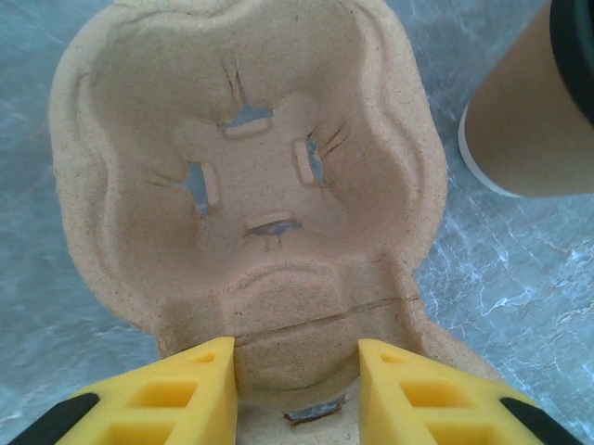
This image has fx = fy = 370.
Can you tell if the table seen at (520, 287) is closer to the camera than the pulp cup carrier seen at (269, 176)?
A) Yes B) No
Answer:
B
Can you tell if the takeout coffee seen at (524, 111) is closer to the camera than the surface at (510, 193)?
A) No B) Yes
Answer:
B
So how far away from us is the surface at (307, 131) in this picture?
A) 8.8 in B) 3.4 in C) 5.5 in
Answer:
C
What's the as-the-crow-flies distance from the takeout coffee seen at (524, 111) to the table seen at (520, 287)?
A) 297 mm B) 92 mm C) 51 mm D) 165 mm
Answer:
B
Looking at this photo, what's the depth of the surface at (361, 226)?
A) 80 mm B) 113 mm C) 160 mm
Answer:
B
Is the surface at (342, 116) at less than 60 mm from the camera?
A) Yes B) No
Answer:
B
